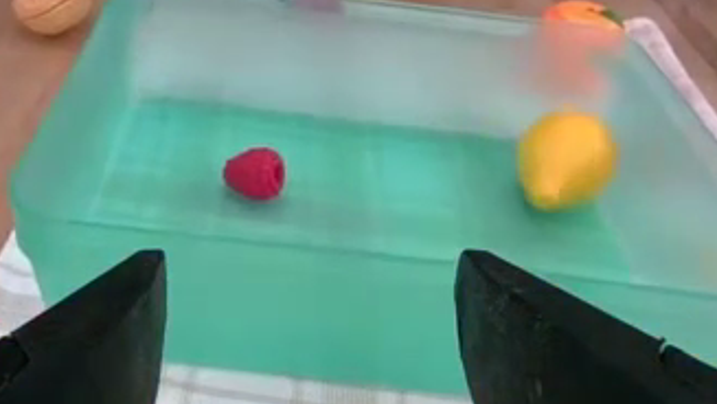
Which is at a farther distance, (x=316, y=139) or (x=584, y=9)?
(x=584, y=9)

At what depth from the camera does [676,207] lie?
1.047 ft

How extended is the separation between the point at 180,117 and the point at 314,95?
0.072m

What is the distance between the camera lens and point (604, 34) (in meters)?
0.371

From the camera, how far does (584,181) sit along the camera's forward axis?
33.9cm

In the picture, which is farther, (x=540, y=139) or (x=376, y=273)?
(x=540, y=139)

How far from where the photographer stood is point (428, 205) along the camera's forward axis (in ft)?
1.126

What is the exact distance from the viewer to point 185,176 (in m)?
0.323

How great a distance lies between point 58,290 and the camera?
0.696ft

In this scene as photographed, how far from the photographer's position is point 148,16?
339 mm

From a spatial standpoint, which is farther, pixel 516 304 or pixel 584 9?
pixel 584 9

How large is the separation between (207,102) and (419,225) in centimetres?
13.1

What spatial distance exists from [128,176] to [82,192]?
2.9 cm

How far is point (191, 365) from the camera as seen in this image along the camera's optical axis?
24.3 cm

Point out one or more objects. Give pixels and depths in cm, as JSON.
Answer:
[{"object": "yellow lemon", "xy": [566, 161], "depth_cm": 33.8}, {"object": "red berry", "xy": [253, 170], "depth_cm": 30.5}]

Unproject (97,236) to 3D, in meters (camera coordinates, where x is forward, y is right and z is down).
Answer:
(0.195, -0.075, 0.010)

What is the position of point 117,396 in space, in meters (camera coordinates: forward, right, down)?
(0.078, -0.027, 0.022)

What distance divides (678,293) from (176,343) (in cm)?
15.3
